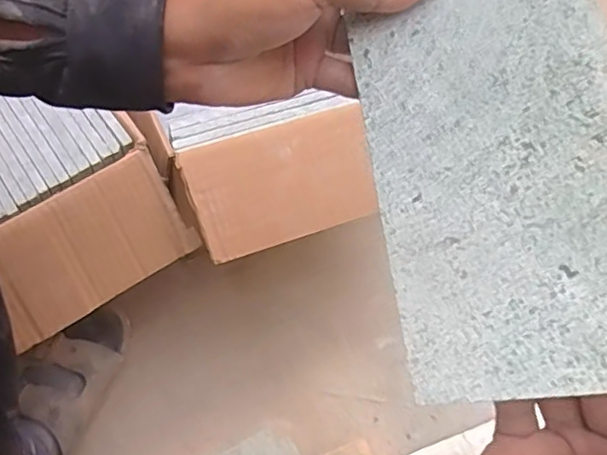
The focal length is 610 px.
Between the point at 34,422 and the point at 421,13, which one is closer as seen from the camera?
the point at 421,13

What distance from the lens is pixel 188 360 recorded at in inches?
26.56

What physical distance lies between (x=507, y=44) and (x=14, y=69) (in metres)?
0.211

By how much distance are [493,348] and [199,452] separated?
0.458 metres

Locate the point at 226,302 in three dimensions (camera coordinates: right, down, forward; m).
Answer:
(-0.093, 0.088, 0.712)

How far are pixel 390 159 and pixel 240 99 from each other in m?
0.073

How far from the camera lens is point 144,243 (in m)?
0.534

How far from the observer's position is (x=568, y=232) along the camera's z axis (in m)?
0.248

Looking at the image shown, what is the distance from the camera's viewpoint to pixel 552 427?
0.917 feet

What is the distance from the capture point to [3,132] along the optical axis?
527 mm

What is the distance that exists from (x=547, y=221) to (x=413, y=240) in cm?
5.0

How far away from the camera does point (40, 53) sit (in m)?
0.238

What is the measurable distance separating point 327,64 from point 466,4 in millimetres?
65

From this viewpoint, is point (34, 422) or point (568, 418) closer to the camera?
point (568, 418)

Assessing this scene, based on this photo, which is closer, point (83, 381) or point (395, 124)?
point (395, 124)

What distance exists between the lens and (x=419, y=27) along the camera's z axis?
27.2cm

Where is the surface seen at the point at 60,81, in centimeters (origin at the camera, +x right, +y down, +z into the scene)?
(-10.9, -6.6, 25.6)

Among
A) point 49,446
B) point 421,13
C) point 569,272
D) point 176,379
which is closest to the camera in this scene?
point 569,272

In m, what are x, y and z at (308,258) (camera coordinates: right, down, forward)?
(0.003, 0.037, 0.753)

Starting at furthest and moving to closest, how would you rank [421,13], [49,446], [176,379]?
[176,379] > [49,446] > [421,13]

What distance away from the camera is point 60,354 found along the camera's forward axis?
59.6cm

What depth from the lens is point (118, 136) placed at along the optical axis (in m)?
0.543
